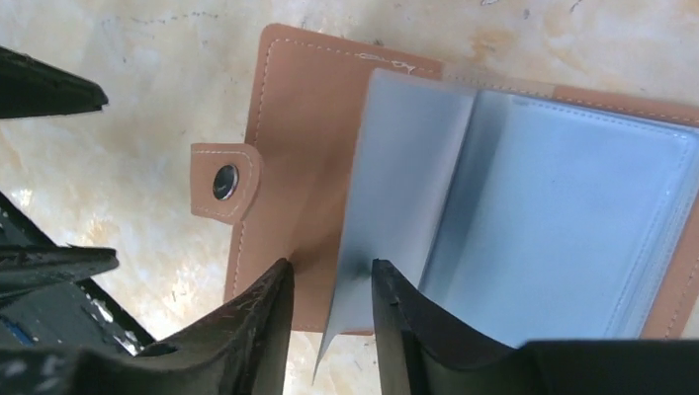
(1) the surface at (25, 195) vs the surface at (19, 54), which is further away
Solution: the surface at (25, 195)
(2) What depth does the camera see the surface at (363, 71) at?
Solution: around 142 mm
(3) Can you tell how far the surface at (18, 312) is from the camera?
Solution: around 259 mm
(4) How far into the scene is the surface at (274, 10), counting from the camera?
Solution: around 177 mm
